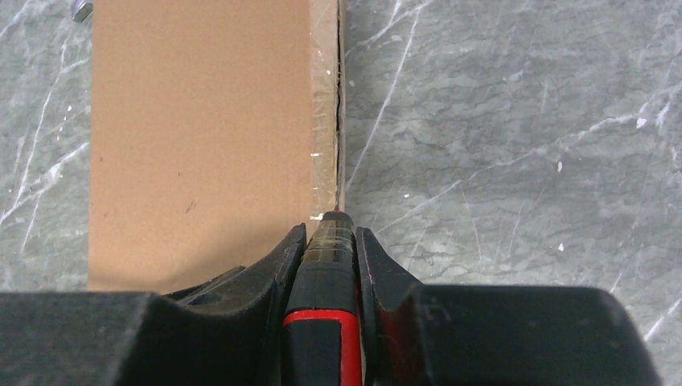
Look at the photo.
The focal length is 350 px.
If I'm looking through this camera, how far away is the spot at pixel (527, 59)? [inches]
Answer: 11.5 inches
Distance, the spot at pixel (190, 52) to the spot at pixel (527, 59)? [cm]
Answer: 26.9 centimetres
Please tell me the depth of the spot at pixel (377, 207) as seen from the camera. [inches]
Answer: 11.8 inches
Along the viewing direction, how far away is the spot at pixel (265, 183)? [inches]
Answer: 9.5 inches
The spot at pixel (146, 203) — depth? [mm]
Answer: 248 millimetres
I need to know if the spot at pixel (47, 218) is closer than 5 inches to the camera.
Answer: nope
